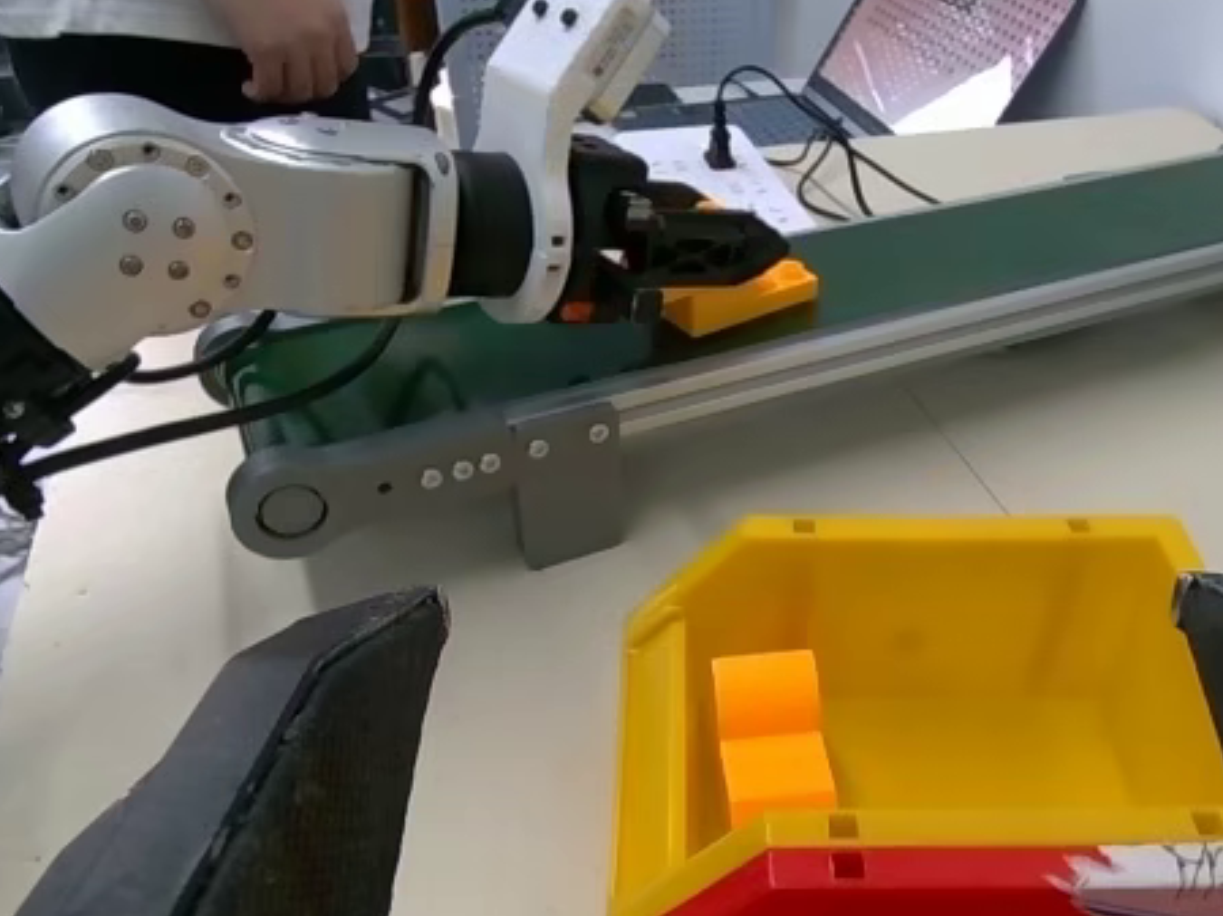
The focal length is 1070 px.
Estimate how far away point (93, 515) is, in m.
0.45
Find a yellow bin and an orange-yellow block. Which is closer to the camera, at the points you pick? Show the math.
Yellow bin: at (1012, 697), depth ≈ 37.3 cm
Orange-yellow block: at (770, 770), depth ≈ 29.7 cm
Compare the depths: 29.7 < 37.3
Closer to the camera: orange-yellow block
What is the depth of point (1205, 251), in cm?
52.1
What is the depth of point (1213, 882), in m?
0.23
